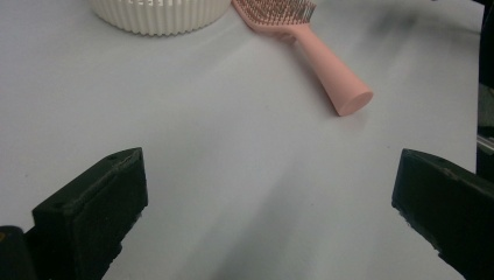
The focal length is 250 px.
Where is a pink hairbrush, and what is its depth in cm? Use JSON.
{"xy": [273, 16], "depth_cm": 27.0}
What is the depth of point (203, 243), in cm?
14.3
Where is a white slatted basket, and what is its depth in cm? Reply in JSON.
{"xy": [152, 18], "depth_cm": 21.8}
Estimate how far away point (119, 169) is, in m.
0.073
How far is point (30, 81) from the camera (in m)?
0.187
